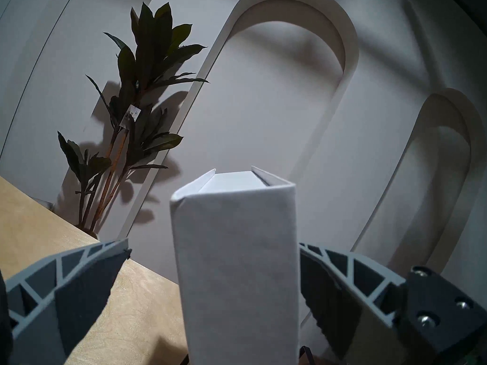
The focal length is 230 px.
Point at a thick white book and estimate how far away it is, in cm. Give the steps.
Location: (234, 221)
Endpoints: (180, 293), (299, 287)
Size in pixels = √((299 − 180)² + (293 − 287)²) = 119 px
True size ≈ 3.9 cm
Distance from the camera = focal length × true size / size in pixels = 230 × 3.9 / 119 = 7.5 cm
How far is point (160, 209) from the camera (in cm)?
158.4
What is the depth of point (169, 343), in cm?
31.1
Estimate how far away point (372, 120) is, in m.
1.239
